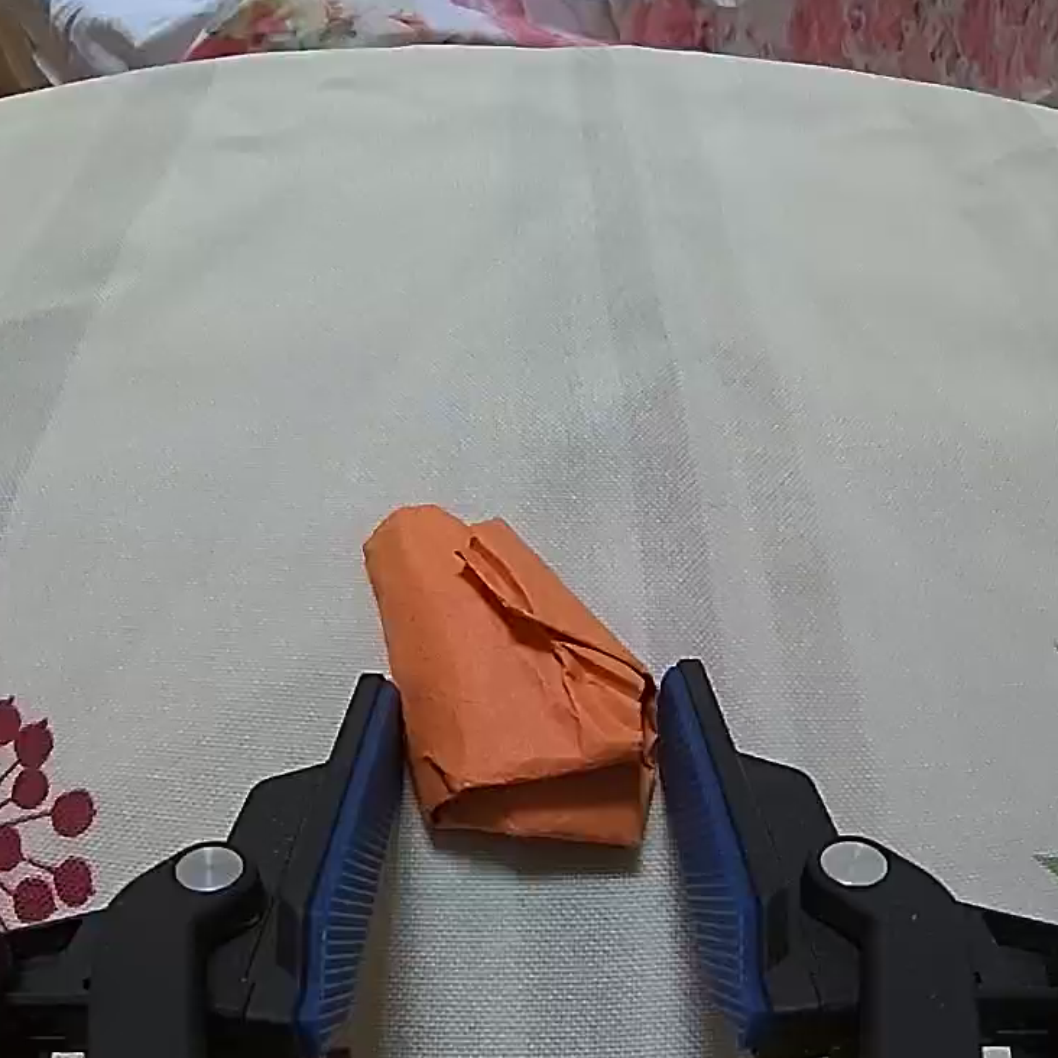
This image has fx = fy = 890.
* **grip width for the orange paper (cm):** 3
* **depth to the orange paper (cm):** 11
